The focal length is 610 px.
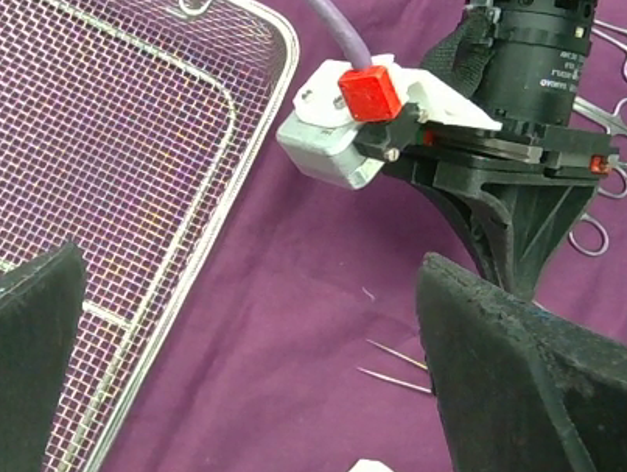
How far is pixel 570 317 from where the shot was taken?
0.41 meters

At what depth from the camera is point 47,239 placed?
0.34 metres

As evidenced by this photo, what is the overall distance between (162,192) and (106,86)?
0.07 metres

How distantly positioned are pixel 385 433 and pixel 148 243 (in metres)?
0.18

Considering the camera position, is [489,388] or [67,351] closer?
[489,388]

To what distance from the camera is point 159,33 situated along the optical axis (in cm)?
36.8

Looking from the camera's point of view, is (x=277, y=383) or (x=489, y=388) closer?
(x=489, y=388)

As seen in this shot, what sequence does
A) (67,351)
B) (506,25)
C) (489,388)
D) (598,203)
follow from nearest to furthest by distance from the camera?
1. (489,388)
2. (67,351)
3. (506,25)
4. (598,203)

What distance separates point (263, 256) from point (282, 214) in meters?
0.03

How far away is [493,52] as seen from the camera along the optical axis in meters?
0.27

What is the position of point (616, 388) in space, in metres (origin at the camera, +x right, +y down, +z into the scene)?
(0.034, 0.017, 0.074)

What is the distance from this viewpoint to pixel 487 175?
0.850 feet

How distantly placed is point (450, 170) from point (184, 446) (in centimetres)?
20.7

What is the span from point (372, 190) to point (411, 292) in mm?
66

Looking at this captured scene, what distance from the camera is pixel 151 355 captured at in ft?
0.94

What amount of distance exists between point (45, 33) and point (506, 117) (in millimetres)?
271

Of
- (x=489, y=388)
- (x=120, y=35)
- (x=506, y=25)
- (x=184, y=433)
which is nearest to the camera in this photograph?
(x=489, y=388)

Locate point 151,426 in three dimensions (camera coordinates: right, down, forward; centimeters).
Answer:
(-8.9, 10.4, 33.6)

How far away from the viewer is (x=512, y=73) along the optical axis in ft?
0.88

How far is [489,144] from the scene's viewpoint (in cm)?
25.6

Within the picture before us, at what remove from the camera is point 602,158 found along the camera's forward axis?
299 millimetres

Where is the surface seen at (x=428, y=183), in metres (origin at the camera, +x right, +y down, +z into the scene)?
(0.052, -0.024, 0.282)
